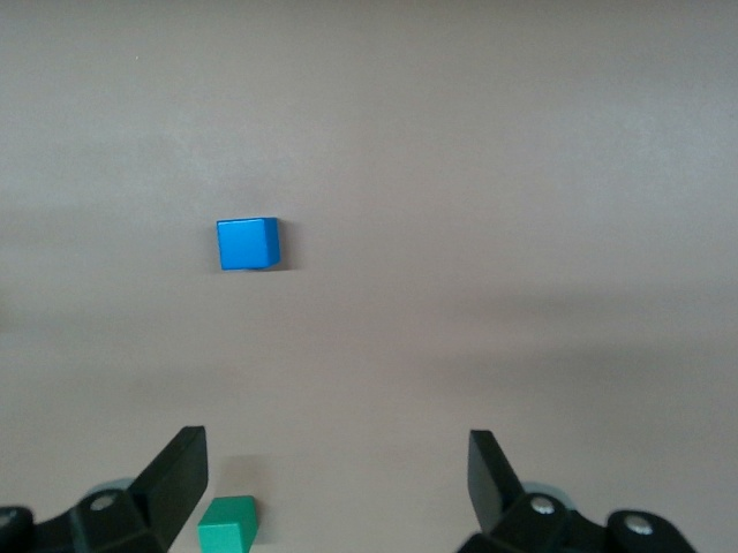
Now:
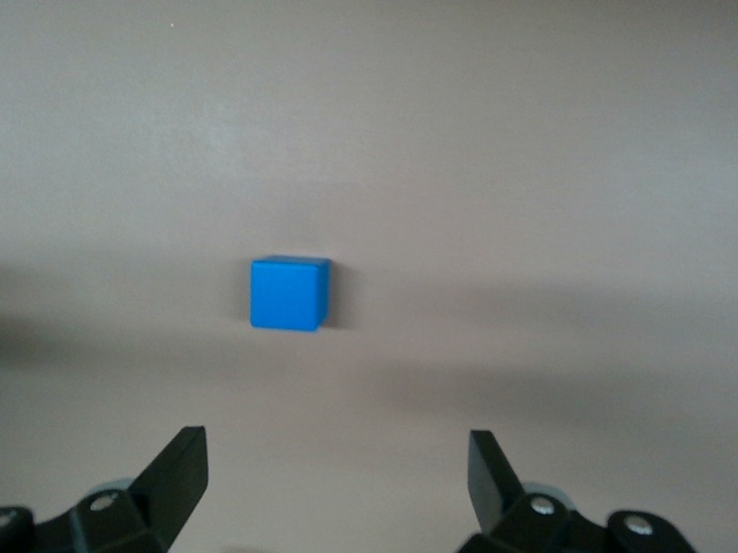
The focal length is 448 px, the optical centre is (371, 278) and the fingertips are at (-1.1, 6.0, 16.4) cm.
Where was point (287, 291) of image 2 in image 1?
[245, 239]
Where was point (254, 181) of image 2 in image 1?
[212, 165]
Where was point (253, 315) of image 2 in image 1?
[222, 260]
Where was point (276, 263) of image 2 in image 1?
[235, 220]
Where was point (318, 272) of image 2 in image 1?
[268, 223]
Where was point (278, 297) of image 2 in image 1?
[239, 245]
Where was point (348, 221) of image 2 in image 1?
[288, 187]
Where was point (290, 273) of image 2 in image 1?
[246, 226]
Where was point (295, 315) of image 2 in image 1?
[254, 256]
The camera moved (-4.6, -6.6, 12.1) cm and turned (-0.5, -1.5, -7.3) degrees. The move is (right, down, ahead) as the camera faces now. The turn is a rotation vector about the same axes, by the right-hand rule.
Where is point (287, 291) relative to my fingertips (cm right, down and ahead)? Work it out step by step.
In image 1: (245, 239)
Lens distortion: small
With the camera's turn undone = (245, 239) rotated by (0.5, 1.5, 7.3) degrees = (264, 220)
Parallax in y = 220 - 291 = -71 px
Pixels from centre = 220 - 278 = -58 px
Depth = (focal length * move down - pixels from centre * move ahead) / parallax = (448 * (-6.6) - (-58) * 12.1) / (-71) = (-2956.8 - (-701.8)) / (-71) = -2255 / (-71) = 31.8 cm
Right of the camera = (x - centre x) * depth / focal length = (287 - 371) * 31.8 / 448 = -6.0 cm
Down from the camera = (y - centre y) * depth / focal length = (291 - 278) * 31.8 / 448 = 0.9 cm
From the fingertips = (right, down, depth) - fingertips = (-6.0, 0.9, 31.8) - (-1.1, 6.0, 16.4) = (-4.9, -5.1, 15.4) cm
Would the fingertips close on that exact spot? no
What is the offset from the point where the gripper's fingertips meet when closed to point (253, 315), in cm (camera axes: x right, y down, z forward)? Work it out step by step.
In image 1: (222, 260)
Lens distortion: small
With the camera's turn undone = (222, 260) rotated by (0.5, 1.5, 7.3) degrees = (239, 238)
Parallax in y = 238 - 315 = -77 px
Pixels from centre = 238 - 278 = -40 px
Depth = (focal length * move down - pixels from centre * move ahead) / parallax = (448 * (-6.6) - (-40) * 12.1) / (-77) = (-2956.8 - (-484)) / (-77) = -2472.8 / (-77) = 32.1 cm
Right of the camera = (x - centre x) * depth / focal length = (253 - 371) * 32.1 / 448 = -8.5 cm
Down from the camera = (y - centre y) * depth / focal length = (315 - 278) * 32.1 / 448 = 2.7 cm
From the fingertips = (right, down, depth) - fingertips = (-8.5, 2.7, 32.1) - (-1.1, 6.0, 16.4) = (-7.4, -3.3, 15.7) cm
Would the fingertips close on that exact spot? no
